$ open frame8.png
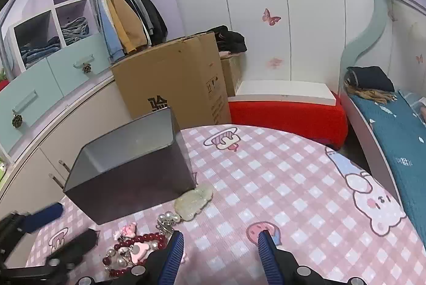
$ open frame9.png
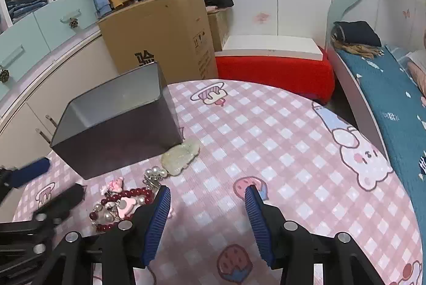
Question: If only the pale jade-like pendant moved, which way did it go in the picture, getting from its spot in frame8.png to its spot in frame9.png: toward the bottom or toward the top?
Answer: toward the top

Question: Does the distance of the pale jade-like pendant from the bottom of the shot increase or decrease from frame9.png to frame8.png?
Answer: decrease

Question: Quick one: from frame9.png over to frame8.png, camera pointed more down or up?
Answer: up

